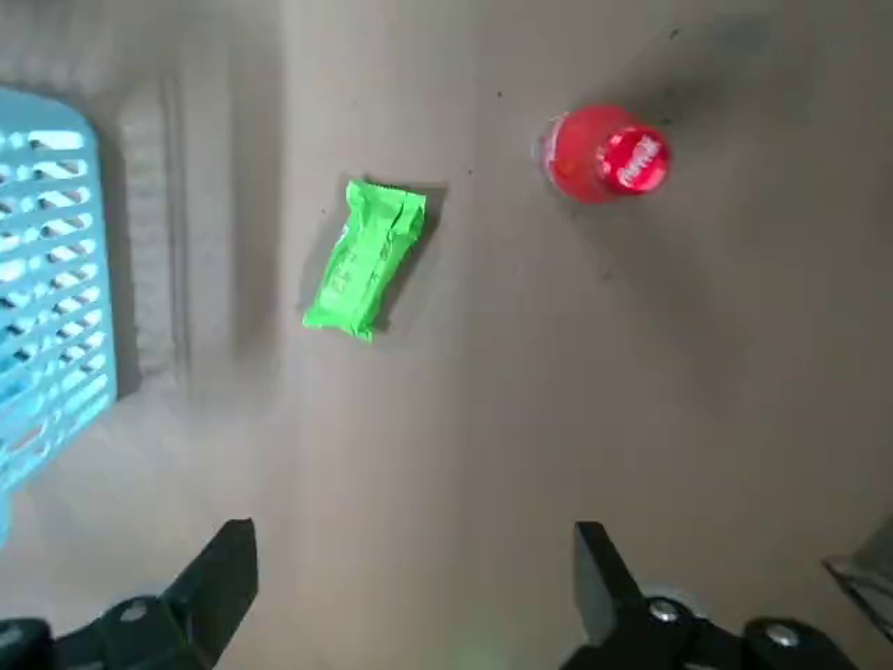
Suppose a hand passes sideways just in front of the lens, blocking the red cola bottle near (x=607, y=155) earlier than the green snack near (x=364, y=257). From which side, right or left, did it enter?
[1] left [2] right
[2] right
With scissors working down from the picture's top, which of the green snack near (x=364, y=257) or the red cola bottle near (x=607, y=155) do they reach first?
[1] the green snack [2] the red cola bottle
[2] the red cola bottle
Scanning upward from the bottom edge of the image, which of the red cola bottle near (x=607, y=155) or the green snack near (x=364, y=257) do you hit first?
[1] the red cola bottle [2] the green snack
[2] the green snack
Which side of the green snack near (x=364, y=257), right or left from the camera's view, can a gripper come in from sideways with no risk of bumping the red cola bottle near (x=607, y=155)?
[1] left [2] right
[1] left
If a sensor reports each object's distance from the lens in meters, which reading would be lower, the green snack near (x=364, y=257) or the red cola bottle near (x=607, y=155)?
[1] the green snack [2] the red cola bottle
[2] the red cola bottle
